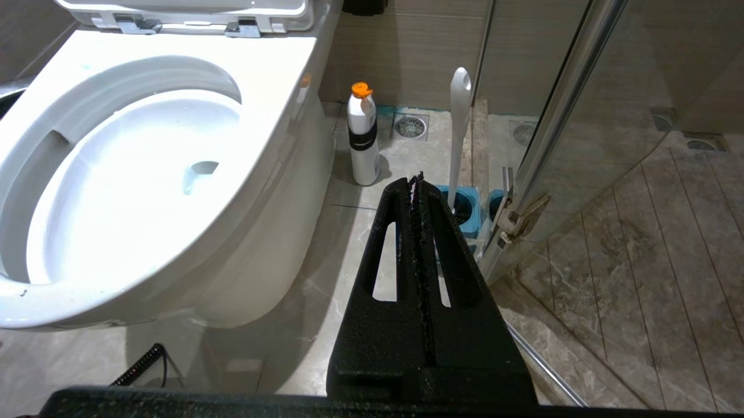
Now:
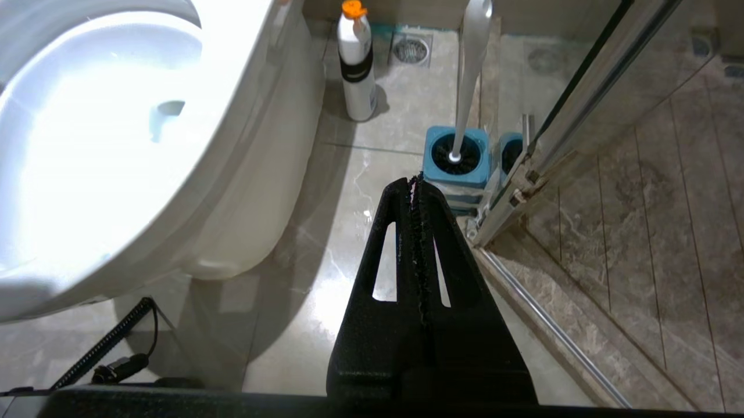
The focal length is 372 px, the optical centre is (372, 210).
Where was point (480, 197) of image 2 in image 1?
[474, 247]
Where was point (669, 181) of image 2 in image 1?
[649, 237]
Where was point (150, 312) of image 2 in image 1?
[160, 359]
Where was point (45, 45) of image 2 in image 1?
[111, 114]
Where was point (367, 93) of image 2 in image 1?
[372, 160]
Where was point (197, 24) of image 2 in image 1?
[238, 100]
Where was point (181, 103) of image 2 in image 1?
[214, 164]
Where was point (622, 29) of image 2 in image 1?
[559, 93]
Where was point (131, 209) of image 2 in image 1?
[177, 233]
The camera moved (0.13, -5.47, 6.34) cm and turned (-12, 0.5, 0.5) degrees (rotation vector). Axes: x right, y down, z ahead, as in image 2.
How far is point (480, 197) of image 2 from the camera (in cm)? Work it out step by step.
Same point in image 1: (474, 247)
Lens distortion: small
With the camera's turn undone = (474, 247) rotated by (12, -0.5, -0.5) degrees = (471, 168)
Parallax in y = 168 - 197 = -29 px
Pixels from centre = 168 - 210 = -42 px
Depth = (focal length * move down - pixels from centre * move ahead) / parallax = (372 * (-5.47) - (-42) * 6.34) / (-29) = (-2034.84 - (-266.28)) / (-29) = -1768.56 / (-29) = 61.0 cm
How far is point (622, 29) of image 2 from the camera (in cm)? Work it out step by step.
Same point in image 1: (559, 93)
Lens distortion: small
With the camera's turn undone = (559, 93) rotated by (12, -0.5, -0.5) degrees = (571, -1)
Parallax in x = 571 - 622 = -51 px
Pixels from centre = 571 - 372 = 199 px
Depth = (focal length * move right - pixels from centre * move ahead) / parallax = (372 * 0.13 - 199 * 6.34) / (-51) = (48.36 - 1261.66) / (-51) = -1213.3 / (-51) = 23.8 cm
